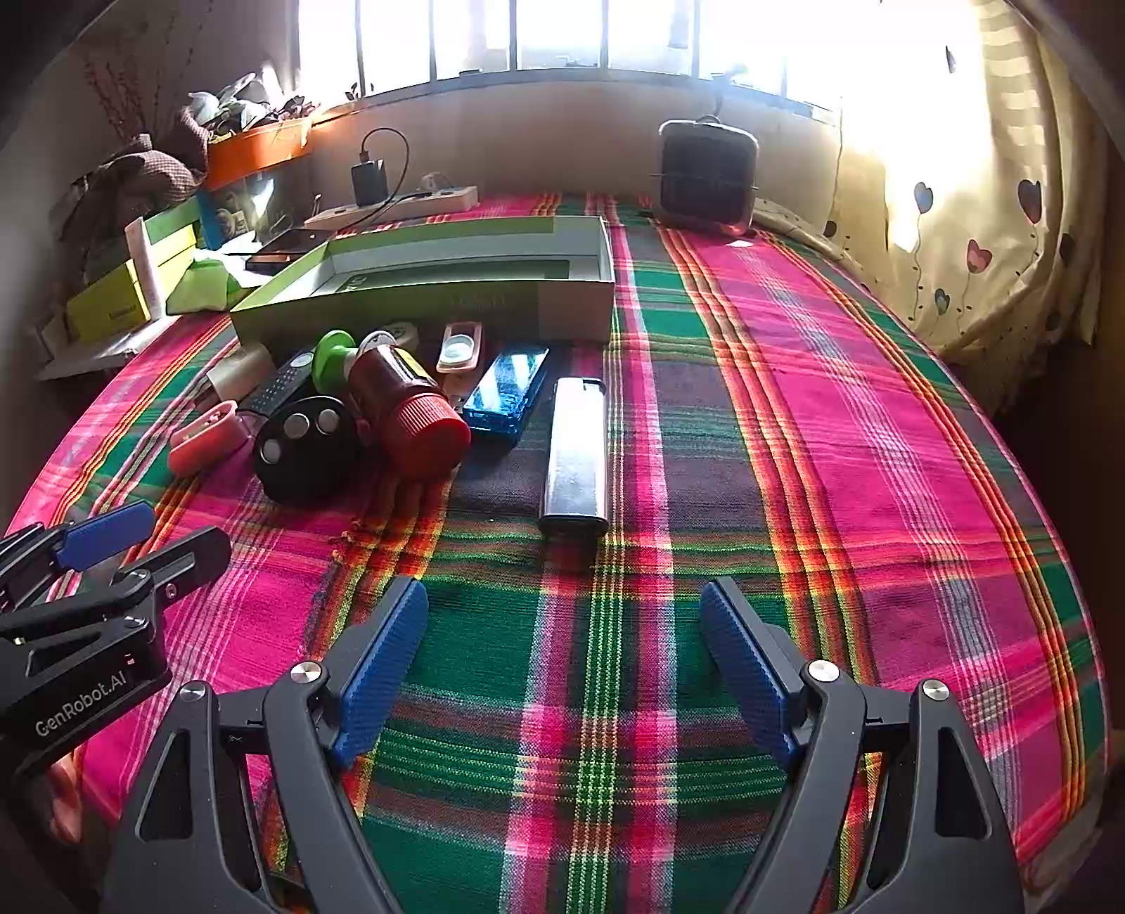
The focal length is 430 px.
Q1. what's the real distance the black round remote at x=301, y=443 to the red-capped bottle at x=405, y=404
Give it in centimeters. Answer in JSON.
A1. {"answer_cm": 4.5}

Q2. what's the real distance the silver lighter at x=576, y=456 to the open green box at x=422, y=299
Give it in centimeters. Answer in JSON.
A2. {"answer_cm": 12.7}

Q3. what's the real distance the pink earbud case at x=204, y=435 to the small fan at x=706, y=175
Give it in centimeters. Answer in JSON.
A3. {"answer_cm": 49.2}

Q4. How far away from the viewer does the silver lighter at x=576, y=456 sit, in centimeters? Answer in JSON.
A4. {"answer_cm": 15.0}

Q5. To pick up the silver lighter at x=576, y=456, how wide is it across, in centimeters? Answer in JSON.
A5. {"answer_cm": 2.1}

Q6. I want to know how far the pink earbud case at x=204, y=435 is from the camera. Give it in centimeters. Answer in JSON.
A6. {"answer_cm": 15.3}

